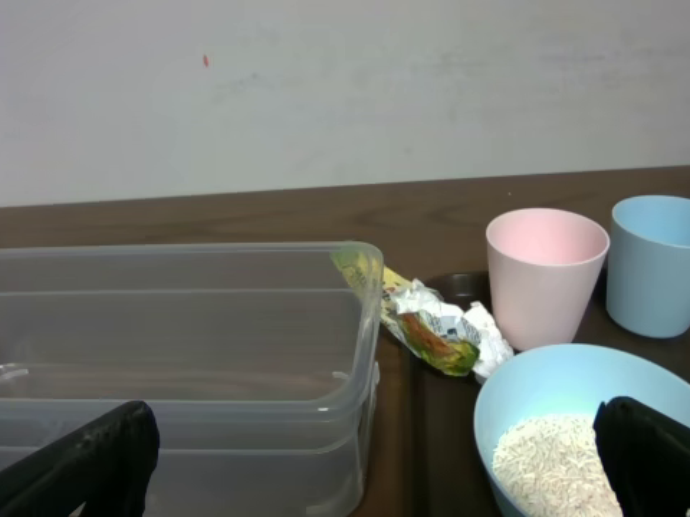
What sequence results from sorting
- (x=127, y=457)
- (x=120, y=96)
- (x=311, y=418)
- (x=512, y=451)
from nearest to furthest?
1. (x=127, y=457)
2. (x=311, y=418)
3. (x=512, y=451)
4. (x=120, y=96)

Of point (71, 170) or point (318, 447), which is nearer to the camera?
point (318, 447)

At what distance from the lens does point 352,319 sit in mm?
313

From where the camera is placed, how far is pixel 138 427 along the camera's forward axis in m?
0.09

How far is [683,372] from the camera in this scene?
28.6cm

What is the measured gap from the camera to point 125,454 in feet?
0.29

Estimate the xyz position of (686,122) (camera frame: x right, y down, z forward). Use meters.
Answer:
(0.419, -0.167, 0.539)

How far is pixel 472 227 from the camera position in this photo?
0.48 metres

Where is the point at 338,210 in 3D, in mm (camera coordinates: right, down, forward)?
(-6, -56, 551)

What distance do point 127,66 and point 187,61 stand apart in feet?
0.24

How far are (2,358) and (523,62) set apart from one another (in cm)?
57.7

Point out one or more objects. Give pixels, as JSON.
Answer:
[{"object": "clear tub", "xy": [147, 331]}]

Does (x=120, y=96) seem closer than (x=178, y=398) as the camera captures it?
No

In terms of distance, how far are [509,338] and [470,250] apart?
0.14 meters

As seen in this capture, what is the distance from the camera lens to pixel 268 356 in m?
0.34

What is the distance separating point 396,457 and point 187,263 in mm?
179

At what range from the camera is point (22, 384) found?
14.02 inches

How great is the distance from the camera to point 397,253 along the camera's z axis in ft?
1.49
